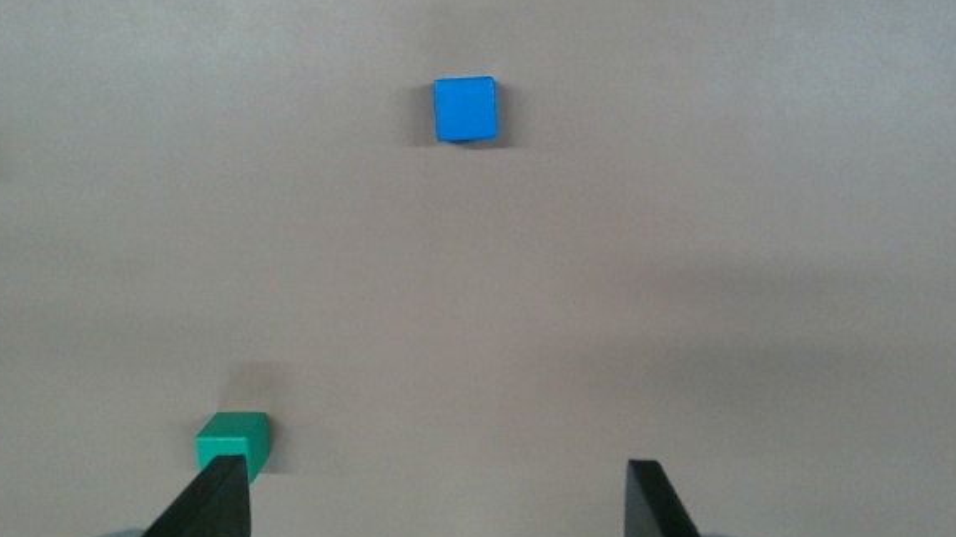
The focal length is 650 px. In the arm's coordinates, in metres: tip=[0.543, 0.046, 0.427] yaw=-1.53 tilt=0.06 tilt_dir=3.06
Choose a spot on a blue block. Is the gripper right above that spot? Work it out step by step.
Blue block: pixel (466, 102)
Going straight down, the gripper lands at: (473, 224)
Gap right in the image ~ -0.004 m
Gap up in the image ~ 0.108 m
Image right, in the arm's axes = (cos(yaw), sin(yaw)) = (cos(-1.53), sin(-1.53)) = (0.041, -0.999)
Image up, in the arm's axes = (-sin(yaw), cos(yaw)) = (0.999, 0.041)
Move = gap right * image right + gap up * image up = -0.004 * (0.041, -0.999) + 0.108 * (0.999, 0.041) = (0.108, 0.008) m
New position = tip + move = (0.543, 0.046) + (0.108, 0.008) = (0.651, 0.054) m
Distance to move = sqrt(0.108**2 + 0.008**2) = 0.108 m
Lined up (within 0.02 m)? 0.108 >= 0.02, so no
